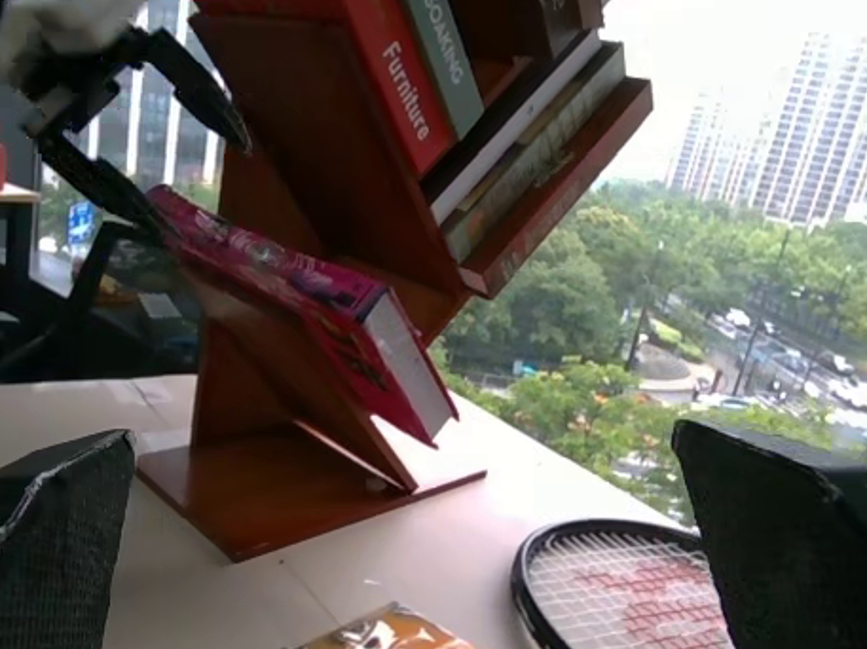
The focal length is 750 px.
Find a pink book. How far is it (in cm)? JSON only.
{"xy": [348, 310], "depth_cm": 42.0}
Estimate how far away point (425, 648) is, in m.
0.41
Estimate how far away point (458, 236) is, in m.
0.56
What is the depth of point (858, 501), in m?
0.07
